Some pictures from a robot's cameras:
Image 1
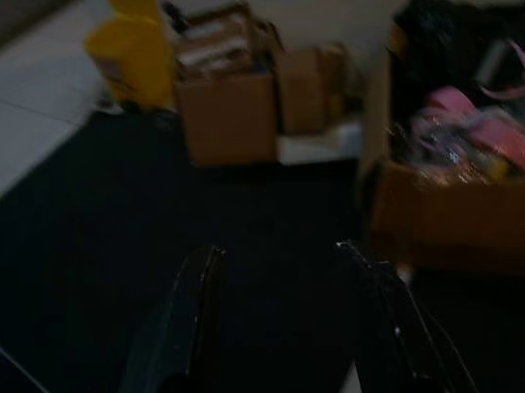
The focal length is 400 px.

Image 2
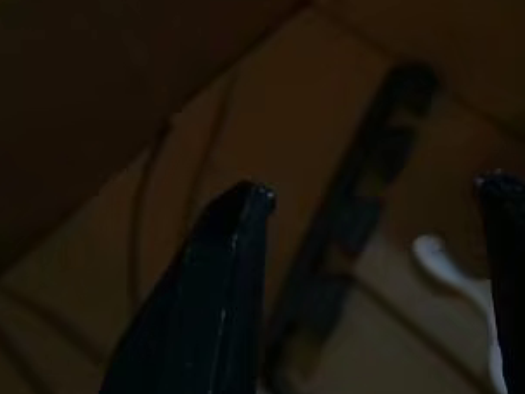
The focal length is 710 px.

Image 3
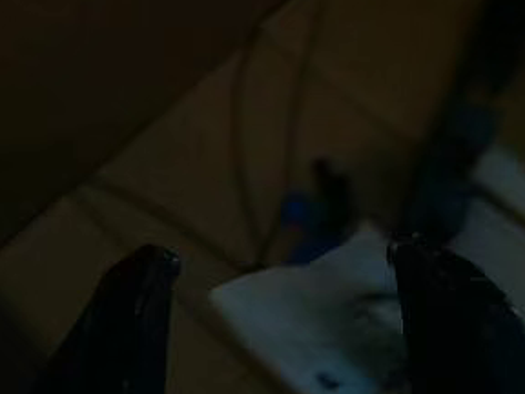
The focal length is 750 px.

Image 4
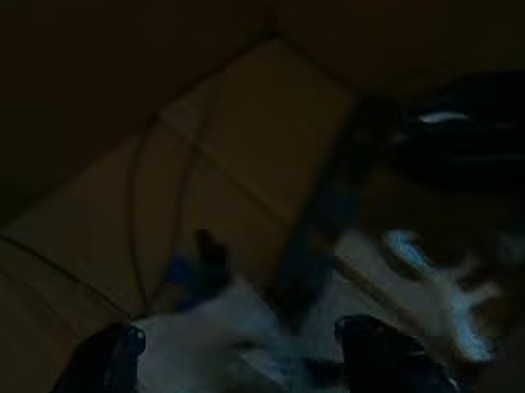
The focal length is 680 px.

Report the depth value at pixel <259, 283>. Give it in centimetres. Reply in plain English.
Estimated at 40.3 centimetres.

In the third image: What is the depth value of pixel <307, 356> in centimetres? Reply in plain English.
It's 34.4 centimetres away.

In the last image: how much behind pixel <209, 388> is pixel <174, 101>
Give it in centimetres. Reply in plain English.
It's 12.6 centimetres farther away.

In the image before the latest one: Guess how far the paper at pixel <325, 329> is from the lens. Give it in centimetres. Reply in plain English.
34.7 centimetres.

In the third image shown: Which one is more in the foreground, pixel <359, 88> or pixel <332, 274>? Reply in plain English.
Pixel <332, 274> is nearer.

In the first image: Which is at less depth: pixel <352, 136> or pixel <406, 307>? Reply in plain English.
Going with pixel <406, 307>.

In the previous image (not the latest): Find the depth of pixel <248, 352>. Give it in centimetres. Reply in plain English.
I'd estimate 35.2 centimetres.

